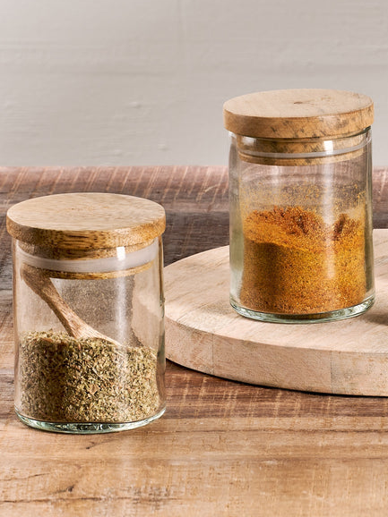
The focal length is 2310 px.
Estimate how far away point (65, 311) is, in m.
1.027
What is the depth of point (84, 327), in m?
1.029
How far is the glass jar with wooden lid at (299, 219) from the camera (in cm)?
110.9
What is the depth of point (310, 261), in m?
1.108
